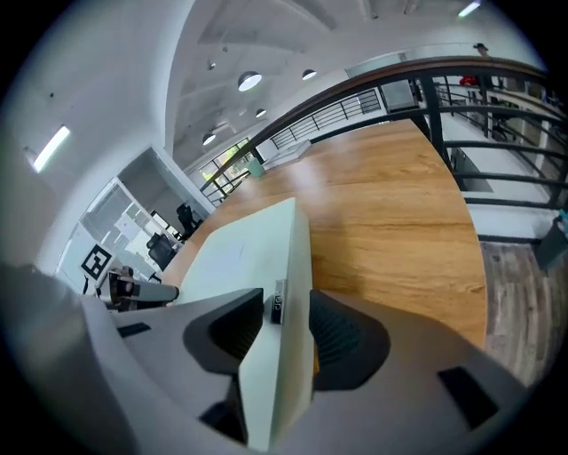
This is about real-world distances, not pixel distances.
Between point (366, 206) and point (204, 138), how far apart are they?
5.414 meters

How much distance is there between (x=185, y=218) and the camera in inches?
107.68

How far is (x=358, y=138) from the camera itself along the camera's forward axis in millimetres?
420

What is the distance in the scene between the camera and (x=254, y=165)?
0.677 metres

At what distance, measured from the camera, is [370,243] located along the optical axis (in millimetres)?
154

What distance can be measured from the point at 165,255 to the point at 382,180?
7.612ft

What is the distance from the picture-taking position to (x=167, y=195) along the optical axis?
3930mm

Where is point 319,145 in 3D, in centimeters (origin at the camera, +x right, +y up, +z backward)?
(17.4, 39.5, -60.0)

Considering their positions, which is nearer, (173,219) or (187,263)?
(187,263)

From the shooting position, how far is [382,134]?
1.137 ft

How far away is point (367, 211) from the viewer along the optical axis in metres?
0.189

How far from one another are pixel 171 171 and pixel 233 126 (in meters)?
3.710

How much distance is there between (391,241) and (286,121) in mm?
935

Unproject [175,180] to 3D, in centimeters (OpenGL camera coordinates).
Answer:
(-237.8, 94.9, -236.5)

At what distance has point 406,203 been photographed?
0.515 ft

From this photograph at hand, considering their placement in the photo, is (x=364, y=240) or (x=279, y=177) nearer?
(x=364, y=240)

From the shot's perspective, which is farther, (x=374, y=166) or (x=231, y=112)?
(x=231, y=112)

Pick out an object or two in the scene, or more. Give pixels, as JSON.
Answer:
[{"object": "board", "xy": [252, 249]}]
